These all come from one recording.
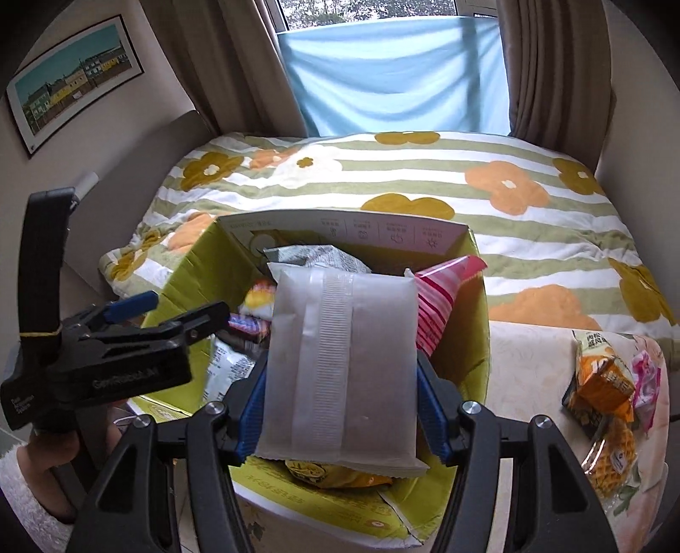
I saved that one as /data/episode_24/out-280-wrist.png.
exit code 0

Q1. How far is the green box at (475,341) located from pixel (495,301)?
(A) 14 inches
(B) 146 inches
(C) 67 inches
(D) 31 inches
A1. A

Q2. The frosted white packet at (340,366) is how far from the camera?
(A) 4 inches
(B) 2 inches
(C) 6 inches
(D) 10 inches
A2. A

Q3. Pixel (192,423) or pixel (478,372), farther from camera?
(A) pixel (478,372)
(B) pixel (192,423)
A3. A

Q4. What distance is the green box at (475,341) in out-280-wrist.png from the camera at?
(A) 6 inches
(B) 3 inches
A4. A

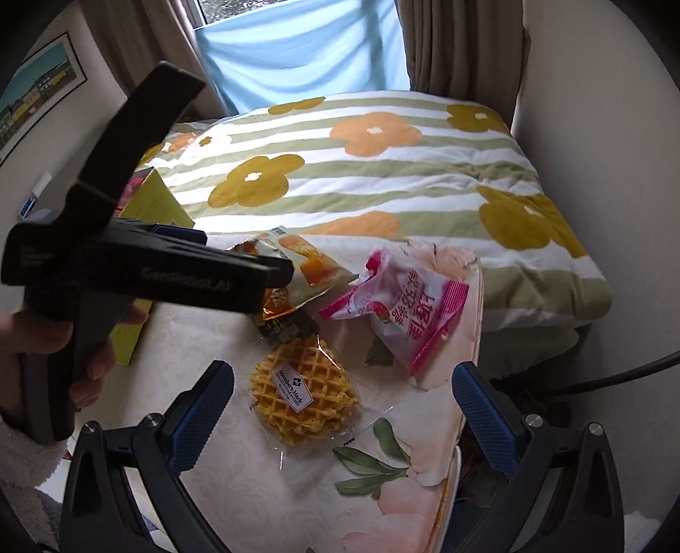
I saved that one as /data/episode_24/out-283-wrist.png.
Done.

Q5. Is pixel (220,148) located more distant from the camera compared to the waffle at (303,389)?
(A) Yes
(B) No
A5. A

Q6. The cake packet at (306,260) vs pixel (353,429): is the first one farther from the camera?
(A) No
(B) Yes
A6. B

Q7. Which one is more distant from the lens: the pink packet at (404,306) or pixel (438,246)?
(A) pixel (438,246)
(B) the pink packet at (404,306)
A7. A

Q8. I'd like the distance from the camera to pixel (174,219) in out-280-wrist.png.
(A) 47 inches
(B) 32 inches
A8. B

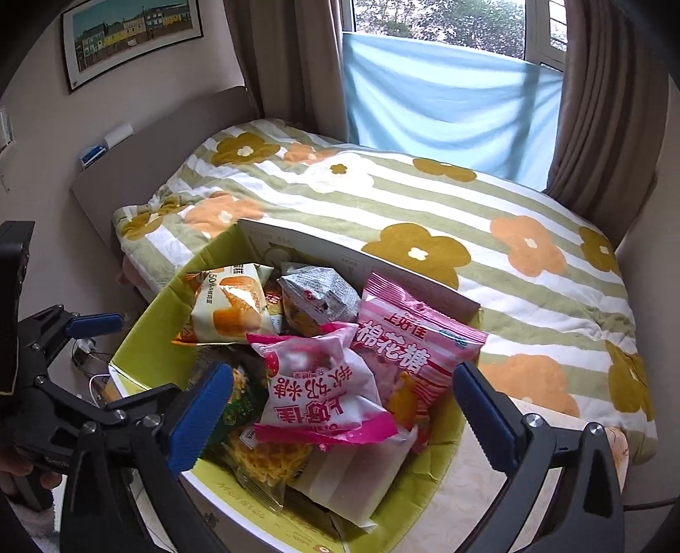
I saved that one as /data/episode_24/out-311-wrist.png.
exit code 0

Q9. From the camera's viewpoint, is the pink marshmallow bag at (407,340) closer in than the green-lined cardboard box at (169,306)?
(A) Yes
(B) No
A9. A

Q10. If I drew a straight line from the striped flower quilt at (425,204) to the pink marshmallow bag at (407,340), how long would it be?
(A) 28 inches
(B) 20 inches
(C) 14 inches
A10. A

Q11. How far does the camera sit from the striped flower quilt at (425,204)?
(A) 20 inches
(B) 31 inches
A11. B

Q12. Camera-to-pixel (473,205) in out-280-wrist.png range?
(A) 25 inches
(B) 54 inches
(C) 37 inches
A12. A

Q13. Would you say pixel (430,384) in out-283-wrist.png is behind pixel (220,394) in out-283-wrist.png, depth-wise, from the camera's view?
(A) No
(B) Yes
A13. B

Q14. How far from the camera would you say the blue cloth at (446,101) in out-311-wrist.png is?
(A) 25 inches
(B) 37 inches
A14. B

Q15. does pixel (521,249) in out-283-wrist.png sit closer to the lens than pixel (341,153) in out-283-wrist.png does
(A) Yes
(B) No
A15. A

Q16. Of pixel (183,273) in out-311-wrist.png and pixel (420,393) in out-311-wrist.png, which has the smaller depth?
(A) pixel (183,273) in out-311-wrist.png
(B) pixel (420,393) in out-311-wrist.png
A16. B

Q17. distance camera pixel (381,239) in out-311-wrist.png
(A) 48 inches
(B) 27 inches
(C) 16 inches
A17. B

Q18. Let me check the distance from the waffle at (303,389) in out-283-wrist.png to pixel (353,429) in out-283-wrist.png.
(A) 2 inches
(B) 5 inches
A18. A

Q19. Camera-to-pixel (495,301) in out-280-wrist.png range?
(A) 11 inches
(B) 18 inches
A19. B

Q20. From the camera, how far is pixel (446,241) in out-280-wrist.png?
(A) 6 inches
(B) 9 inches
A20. B

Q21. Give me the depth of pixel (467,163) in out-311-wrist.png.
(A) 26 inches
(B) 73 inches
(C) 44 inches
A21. C

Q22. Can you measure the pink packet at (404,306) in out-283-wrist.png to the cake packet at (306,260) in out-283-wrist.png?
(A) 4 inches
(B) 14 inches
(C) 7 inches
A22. A

